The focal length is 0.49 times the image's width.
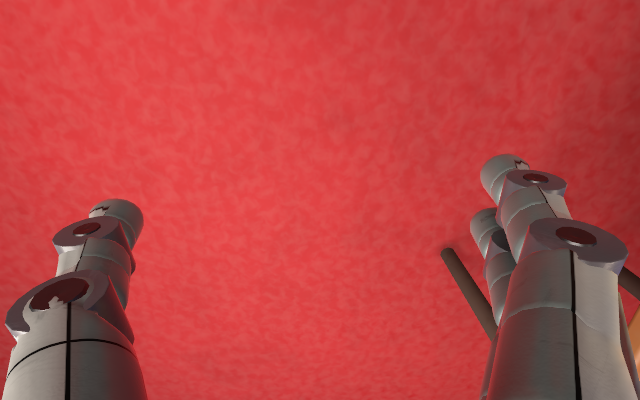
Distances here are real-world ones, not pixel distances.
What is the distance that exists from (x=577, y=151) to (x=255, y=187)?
1.197 metres

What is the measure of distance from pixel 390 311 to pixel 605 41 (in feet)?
4.203

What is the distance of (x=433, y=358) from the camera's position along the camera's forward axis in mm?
1688

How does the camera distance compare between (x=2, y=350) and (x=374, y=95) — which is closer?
(x=374, y=95)

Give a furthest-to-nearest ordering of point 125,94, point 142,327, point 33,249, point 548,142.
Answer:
point 142,327, point 33,249, point 548,142, point 125,94

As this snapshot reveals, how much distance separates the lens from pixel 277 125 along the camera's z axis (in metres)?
1.110

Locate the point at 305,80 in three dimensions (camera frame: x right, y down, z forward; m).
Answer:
(-0.047, -0.389, 1.046)

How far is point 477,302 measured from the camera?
42.19 inches

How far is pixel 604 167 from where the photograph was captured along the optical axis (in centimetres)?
121.4

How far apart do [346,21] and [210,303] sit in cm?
127.2

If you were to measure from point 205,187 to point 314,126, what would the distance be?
0.471 meters

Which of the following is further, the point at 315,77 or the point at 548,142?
the point at 548,142

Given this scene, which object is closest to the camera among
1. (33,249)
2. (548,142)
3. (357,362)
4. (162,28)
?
(162,28)

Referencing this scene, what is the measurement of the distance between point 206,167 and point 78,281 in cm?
116.1

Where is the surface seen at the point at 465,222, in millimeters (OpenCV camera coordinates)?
(592, 92, 1309)

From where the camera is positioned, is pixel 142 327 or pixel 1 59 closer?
pixel 1 59

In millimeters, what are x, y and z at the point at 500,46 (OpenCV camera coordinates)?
(569, -484, 1015)

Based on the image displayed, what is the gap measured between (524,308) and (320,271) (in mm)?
1381

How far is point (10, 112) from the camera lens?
3.505 feet

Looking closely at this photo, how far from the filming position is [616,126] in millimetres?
1142

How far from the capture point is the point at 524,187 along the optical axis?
94mm

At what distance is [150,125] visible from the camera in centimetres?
109.9

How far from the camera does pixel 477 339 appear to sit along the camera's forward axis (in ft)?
5.346
